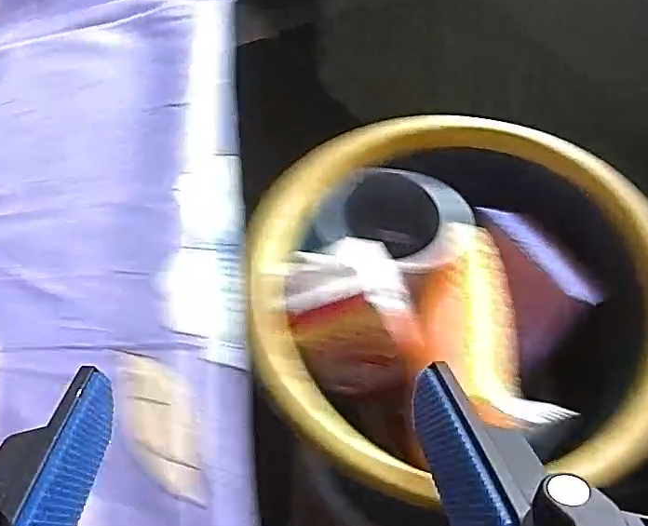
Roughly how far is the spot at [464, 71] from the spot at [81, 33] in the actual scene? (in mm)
Around 624 millimetres.

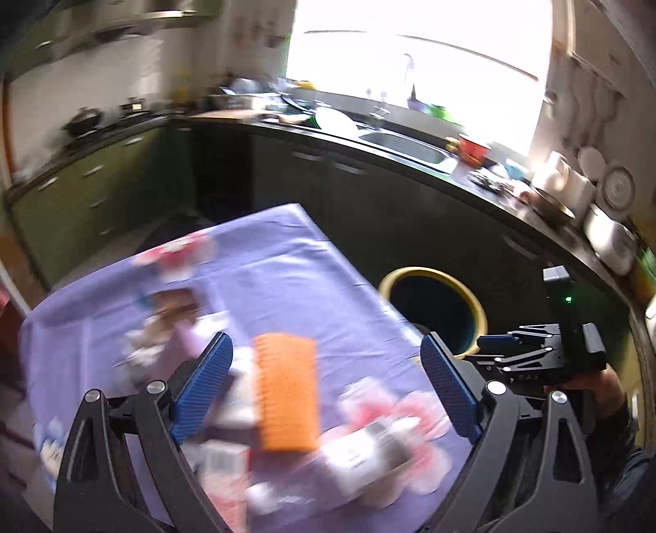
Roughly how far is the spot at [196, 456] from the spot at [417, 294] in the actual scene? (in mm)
Around 528 millimetres.

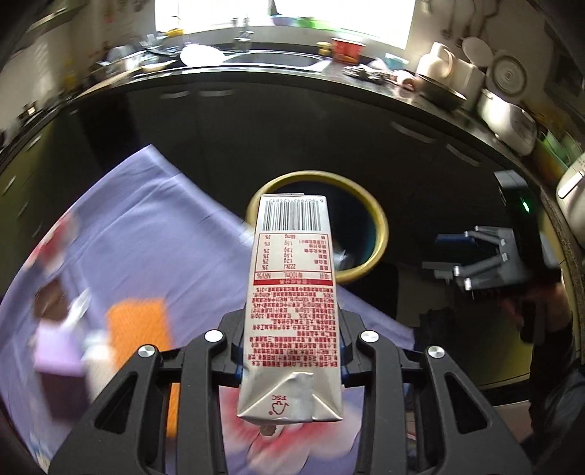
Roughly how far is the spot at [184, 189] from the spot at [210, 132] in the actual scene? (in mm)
Around 540 millimetres.

